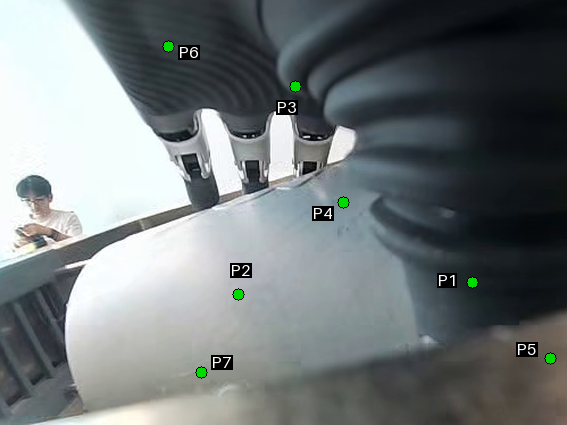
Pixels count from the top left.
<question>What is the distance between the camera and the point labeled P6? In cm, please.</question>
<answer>8.1</answer>
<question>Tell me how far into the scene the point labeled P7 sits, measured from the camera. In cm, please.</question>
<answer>7.4</answer>
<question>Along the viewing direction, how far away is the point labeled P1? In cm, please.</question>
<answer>5.7</answer>
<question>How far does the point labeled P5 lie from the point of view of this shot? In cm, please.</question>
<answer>5.9</answer>
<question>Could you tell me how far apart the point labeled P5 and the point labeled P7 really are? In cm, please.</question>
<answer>7.0</answer>
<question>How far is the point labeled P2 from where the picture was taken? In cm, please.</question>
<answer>7.7</answer>
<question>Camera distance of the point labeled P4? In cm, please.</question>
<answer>8.0</answer>
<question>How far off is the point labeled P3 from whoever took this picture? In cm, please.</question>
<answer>7.4</answer>
